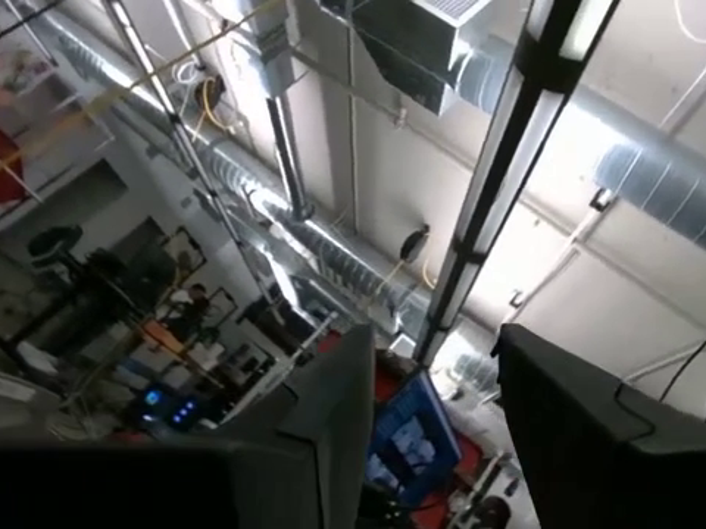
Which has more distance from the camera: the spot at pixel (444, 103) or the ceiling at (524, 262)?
the ceiling at (524, 262)
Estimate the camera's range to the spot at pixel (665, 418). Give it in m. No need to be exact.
0.06 m
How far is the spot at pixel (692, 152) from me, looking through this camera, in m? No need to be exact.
1.86 m
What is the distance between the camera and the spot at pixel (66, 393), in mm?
3899 mm
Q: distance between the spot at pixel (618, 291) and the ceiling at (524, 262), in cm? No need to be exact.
70 cm
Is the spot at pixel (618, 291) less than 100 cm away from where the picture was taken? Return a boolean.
false
